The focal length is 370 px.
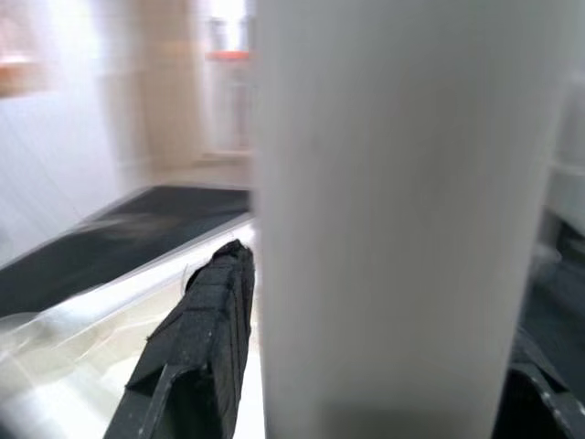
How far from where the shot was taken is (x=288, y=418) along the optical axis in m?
0.062

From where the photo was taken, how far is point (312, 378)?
0.059 m

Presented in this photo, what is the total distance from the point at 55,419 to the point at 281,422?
0.952 feet

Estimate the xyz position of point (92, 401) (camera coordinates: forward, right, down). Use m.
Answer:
(0.290, -0.155, 0.144)

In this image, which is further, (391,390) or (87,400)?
(87,400)

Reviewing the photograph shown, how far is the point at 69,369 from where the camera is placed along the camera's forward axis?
12.27 inches

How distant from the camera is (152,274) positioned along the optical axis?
1.375 ft

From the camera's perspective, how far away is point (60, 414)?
0.900ft

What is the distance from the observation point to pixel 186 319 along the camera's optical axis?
0.218ft

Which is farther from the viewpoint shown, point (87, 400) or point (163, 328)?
point (87, 400)

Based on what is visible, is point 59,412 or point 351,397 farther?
point 59,412

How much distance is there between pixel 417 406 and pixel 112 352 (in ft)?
1.102

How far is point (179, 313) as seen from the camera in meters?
0.068

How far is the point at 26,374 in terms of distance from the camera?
0.304m

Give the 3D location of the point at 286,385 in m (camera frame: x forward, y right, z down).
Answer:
(0.061, -0.001, 0.028)

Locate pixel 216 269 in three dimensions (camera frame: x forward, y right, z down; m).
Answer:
(0.082, -0.017, 0.011)

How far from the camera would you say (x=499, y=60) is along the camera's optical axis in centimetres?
4.9

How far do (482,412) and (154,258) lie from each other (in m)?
0.536

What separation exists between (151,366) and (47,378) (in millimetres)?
318

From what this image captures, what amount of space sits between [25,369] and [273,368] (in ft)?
1.134
